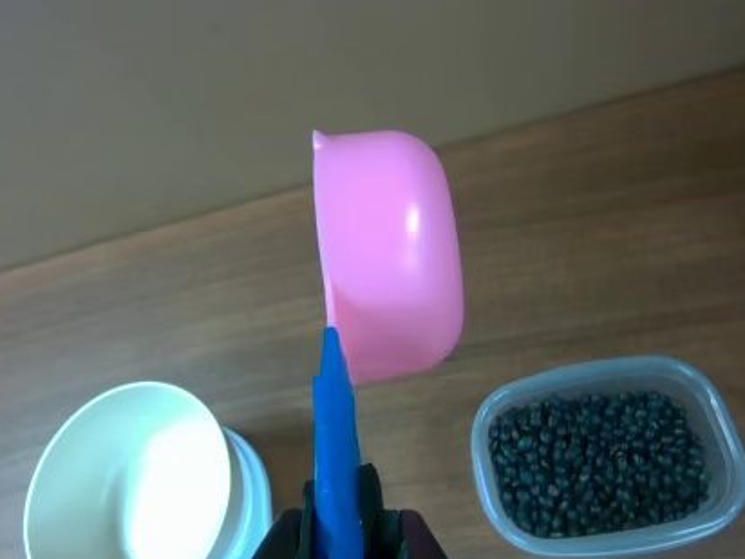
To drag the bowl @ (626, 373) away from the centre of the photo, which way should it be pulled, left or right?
right
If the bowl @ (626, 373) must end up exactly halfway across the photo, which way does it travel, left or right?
left
